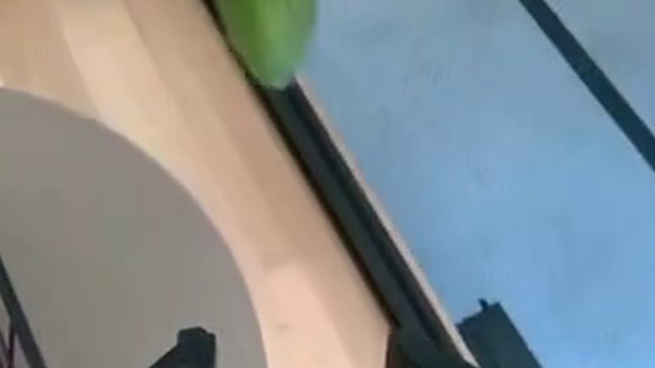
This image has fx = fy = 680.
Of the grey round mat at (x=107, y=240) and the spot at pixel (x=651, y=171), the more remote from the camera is the spot at pixel (x=651, y=171).
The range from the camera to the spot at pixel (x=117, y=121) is 0.4 m.
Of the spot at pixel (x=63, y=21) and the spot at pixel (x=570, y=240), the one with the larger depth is the spot at pixel (x=570, y=240).
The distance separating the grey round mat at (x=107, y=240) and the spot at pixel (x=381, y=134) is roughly 1.2 m.
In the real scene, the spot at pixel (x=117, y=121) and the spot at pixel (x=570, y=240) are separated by 1.3 m, point to point.
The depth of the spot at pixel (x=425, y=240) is 1.4 m.
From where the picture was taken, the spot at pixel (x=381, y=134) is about 1.5 m away.
